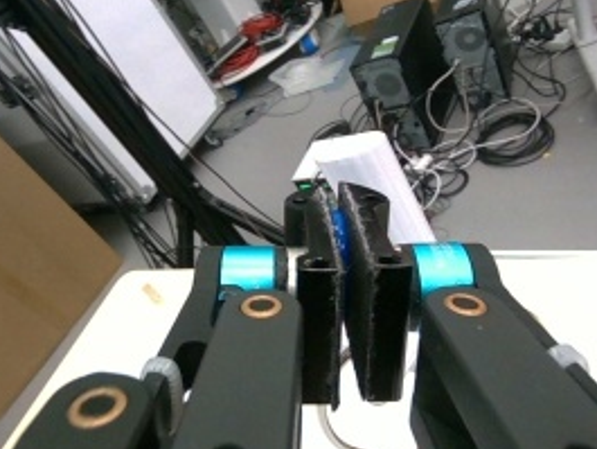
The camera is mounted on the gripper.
(1) From where this photo was taken, how far away is the surface at x=465, y=12?
Solution: About 1.36 m.
(2) Find the depth of the surface at x=363, y=57.
Solution: About 1.45 m.
(3) How far off is the surface at x=388, y=46 from the surface at x=219, y=86?
Solution: About 1.39 m.
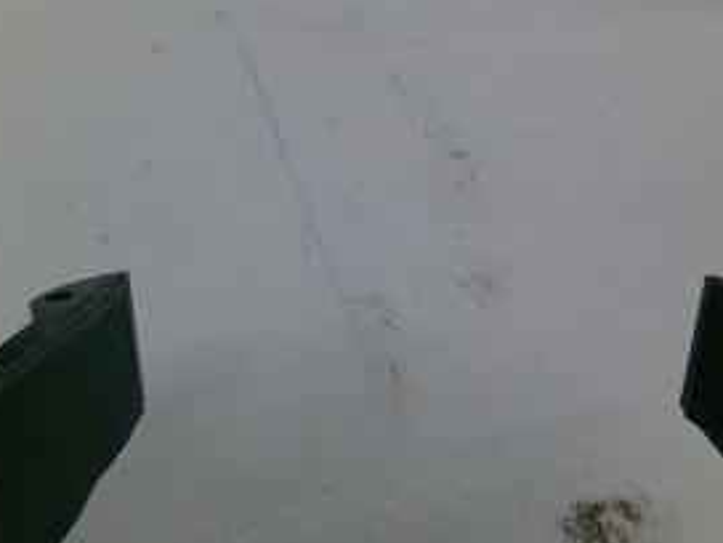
(4) From where this photo was taken, how far away is the surface at x=41, y=147?
Solution: About 0.18 m.
(5) Find the depth of the surface at x=267, y=19.
Solution: About 0.24 m.
(6) How far off is the surface at x=227, y=501 from the surface at x=389, y=275?
Solution: About 0.08 m.
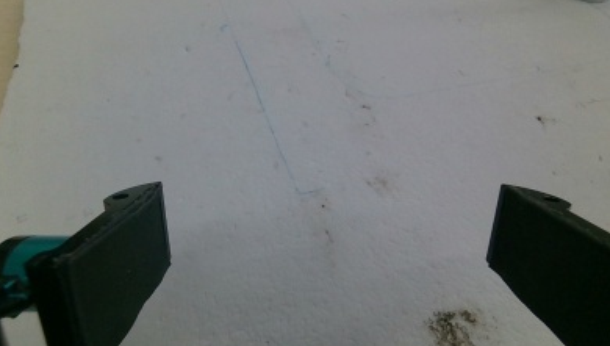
(7) From where this photo was taken, how far away is the surface at x=476, y=77?
Solution: About 0.24 m.
(8) Find the depth of the surface at x=224, y=183.
Solution: About 0.17 m.
(9) How far off is the surface at x=290, y=193 from the surface at x=247, y=107?
Solution: About 0.06 m.
